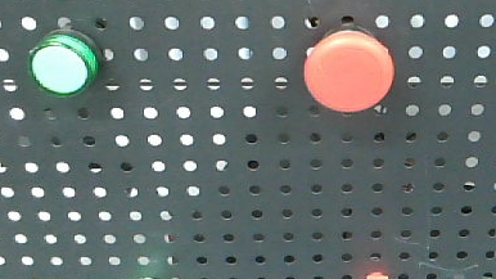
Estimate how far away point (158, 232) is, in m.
0.339
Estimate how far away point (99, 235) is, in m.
0.341
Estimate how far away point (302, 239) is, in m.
0.342
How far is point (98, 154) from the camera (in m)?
0.317
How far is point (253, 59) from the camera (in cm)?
29.5
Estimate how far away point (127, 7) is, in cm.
28.0
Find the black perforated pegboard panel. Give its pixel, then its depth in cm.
(212, 81), 29.8 cm
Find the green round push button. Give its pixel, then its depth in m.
(62, 63), 0.280 m
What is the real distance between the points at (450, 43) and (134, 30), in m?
0.144
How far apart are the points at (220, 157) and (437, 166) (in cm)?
11.0
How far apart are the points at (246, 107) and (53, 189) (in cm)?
11.4
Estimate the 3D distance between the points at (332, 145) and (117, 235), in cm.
12.9
